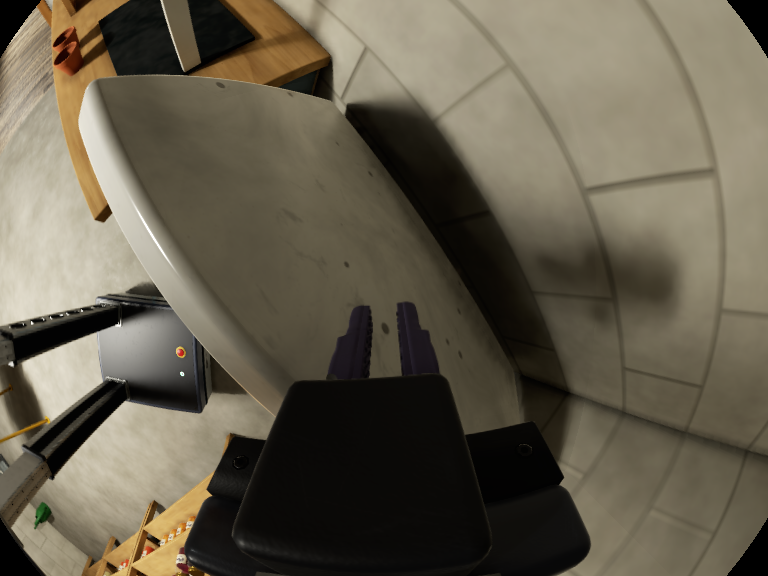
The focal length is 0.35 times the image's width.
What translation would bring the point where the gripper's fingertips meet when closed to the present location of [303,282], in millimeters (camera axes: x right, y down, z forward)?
(-64, -22, 39)

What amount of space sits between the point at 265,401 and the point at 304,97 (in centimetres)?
47.3

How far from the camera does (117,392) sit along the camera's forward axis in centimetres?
67.4

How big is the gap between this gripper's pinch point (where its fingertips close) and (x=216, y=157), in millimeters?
188

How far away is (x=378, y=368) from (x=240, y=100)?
13.09 inches

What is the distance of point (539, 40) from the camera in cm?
17.8

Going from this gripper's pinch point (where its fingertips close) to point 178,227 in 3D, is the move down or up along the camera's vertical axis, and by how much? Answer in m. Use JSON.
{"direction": "up", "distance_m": 0.055}

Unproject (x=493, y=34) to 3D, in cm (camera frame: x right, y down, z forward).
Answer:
(13.8, -31.8, 21.1)

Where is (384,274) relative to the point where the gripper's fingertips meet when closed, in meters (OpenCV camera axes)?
(0.000, -0.034, 0.156)

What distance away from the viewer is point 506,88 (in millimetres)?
266

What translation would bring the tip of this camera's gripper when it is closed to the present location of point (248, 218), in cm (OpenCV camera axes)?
(-10.4, -7.1, 1.7)

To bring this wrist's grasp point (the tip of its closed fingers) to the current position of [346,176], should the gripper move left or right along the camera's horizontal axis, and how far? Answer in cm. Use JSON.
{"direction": "left", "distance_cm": 5.4}

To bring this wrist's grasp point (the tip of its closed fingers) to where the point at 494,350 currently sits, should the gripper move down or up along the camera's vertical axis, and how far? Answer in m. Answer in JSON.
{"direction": "down", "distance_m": 0.138}

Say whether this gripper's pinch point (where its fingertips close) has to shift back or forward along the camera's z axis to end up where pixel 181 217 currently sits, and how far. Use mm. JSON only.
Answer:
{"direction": "back", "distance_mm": 33}

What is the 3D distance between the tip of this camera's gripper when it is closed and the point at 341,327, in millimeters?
65

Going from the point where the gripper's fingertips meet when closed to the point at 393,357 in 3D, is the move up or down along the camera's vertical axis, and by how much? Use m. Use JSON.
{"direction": "down", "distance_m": 0.051}

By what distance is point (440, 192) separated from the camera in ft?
1.800

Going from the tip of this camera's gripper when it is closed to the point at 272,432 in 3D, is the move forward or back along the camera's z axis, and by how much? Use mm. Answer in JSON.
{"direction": "back", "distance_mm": 132}

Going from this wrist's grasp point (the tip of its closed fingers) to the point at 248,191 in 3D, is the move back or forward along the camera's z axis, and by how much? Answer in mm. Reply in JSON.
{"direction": "forward", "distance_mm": 27}

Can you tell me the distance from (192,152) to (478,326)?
23.43 inches
